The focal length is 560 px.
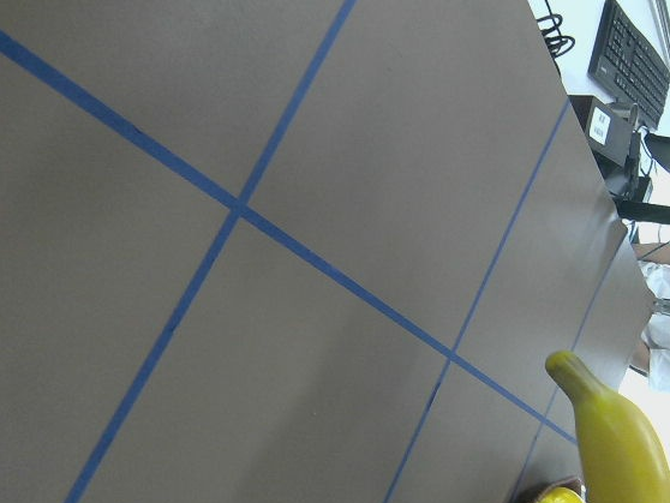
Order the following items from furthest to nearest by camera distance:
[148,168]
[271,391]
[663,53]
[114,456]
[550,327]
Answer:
[663,53] → [550,327] → [271,391] → [114,456] → [148,168]

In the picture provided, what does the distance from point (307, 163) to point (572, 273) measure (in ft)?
2.073

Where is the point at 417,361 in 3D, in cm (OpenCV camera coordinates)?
(9.6, 12.9, 64.9)

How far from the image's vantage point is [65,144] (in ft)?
1.082

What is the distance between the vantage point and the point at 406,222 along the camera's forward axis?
576 millimetres

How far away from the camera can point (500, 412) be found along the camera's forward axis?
0.843 m

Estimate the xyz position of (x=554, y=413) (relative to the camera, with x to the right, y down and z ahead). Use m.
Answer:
(0.402, 0.297, 1.015)

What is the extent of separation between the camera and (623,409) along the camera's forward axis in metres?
0.246

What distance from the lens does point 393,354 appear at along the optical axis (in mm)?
613

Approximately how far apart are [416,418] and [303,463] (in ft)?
0.600

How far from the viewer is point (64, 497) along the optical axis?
378 millimetres

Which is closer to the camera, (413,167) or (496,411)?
(413,167)

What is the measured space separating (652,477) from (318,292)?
0.320m

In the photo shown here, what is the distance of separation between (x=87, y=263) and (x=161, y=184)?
70 mm

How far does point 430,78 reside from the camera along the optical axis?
1.810 feet

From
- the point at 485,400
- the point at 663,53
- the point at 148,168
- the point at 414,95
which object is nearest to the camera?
the point at 148,168

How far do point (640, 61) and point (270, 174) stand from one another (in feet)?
3.499

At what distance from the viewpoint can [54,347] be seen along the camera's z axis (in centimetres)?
35.1

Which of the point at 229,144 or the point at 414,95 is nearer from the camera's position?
the point at 229,144

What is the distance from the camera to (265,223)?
1.468 ft

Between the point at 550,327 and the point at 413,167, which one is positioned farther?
the point at 550,327

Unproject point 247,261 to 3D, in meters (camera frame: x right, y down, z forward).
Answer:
(-0.069, 0.008, 0.443)

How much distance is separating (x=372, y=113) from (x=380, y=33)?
2.71 inches
